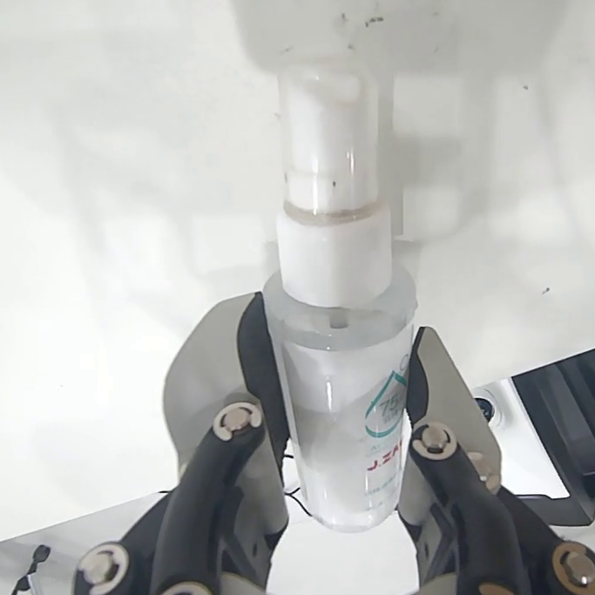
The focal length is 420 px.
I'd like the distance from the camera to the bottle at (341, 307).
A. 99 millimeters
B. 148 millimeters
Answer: A
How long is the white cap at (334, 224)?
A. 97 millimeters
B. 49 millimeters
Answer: B
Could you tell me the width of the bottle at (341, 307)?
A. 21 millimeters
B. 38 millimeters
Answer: B
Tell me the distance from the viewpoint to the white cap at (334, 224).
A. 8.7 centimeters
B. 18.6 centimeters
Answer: A
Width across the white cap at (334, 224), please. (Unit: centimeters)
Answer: 1.9 centimeters
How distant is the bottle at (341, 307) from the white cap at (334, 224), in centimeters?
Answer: 2.0 centimeters
